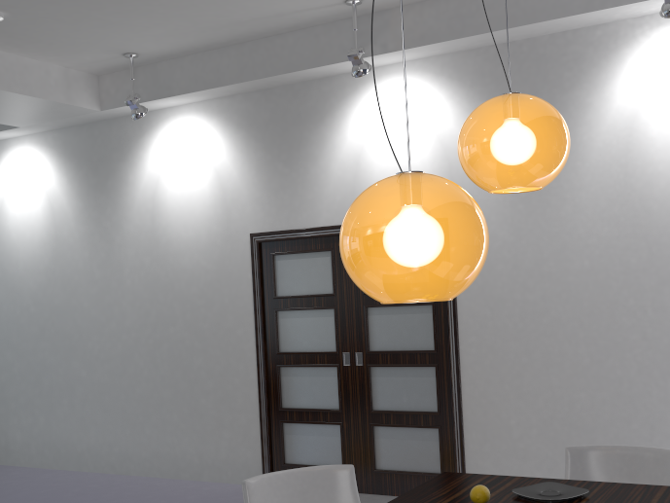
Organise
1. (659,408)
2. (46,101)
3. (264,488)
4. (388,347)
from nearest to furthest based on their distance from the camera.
(264,488), (659,408), (388,347), (46,101)

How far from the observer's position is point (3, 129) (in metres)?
8.06

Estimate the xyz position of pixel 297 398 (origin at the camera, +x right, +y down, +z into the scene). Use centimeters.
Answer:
(-30, 117, 684)

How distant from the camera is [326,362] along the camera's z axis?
669 cm

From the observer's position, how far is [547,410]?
580 centimetres

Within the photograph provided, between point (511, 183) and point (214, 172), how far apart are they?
189 inches

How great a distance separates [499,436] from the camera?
597 cm

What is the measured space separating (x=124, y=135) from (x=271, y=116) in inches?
61.7

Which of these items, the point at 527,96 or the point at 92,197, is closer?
the point at 527,96

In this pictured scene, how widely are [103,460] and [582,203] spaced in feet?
15.9

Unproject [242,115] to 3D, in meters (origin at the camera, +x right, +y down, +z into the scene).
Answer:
(-0.75, -1.11, 7.09)

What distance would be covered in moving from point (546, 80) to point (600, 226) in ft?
3.45

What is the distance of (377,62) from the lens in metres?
6.35

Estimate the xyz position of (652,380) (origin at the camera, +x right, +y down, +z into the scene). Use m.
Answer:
(2.03, 0.83, 5.47)

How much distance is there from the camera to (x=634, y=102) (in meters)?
5.56

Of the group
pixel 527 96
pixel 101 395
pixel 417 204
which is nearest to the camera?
pixel 417 204

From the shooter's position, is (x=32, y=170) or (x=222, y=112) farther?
(x=32, y=170)

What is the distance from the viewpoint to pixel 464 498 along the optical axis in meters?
3.10

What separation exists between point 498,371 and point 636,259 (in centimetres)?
120

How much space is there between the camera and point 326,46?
20.8ft

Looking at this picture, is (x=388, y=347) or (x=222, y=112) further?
(x=222, y=112)

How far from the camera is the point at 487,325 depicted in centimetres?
602

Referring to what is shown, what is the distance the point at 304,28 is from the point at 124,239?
2.59 metres
